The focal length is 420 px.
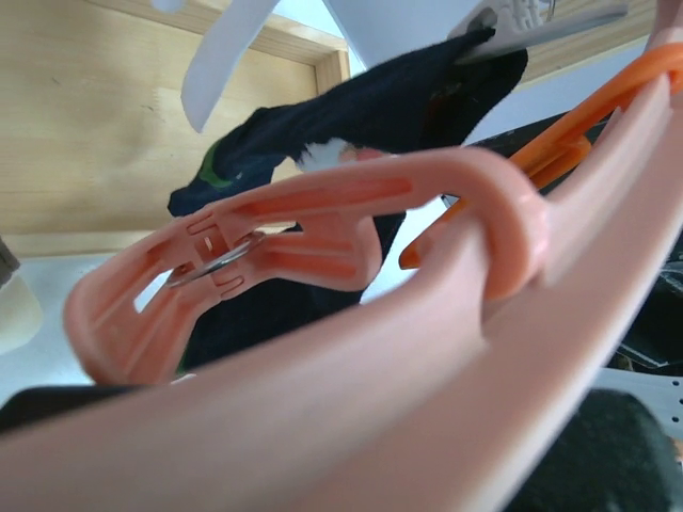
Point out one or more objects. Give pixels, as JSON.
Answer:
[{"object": "dark sock", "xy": [364, 106]}, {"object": "pink ring", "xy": [427, 363]}]

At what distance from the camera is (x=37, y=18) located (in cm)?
34.6

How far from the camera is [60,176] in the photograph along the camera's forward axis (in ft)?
1.099

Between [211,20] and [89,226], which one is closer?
[89,226]

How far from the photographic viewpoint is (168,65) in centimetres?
40.7

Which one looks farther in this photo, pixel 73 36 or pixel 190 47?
pixel 190 47

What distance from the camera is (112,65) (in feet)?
1.233

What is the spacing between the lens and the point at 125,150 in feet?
1.221

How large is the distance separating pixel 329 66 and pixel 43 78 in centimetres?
28.6

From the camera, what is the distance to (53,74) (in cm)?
34.6

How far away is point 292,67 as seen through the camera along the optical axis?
1.607 ft

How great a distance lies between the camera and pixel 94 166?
35.3cm

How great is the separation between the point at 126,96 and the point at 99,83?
2.2cm

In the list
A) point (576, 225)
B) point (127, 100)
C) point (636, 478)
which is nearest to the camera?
point (636, 478)

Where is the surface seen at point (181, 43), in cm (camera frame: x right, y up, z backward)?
(-15.3, 21.9, -41.7)

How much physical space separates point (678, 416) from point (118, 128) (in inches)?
23.28

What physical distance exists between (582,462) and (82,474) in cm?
3.7

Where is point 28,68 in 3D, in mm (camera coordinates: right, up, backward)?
(-244, 155, -336)
